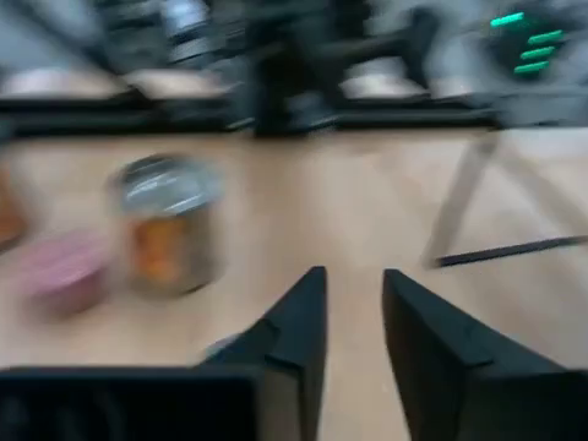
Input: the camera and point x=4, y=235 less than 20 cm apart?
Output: no
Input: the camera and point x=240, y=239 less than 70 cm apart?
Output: yes
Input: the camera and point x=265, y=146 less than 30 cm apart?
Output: no
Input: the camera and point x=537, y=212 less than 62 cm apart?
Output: yes
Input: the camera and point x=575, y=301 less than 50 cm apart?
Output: yes
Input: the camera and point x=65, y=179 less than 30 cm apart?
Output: no
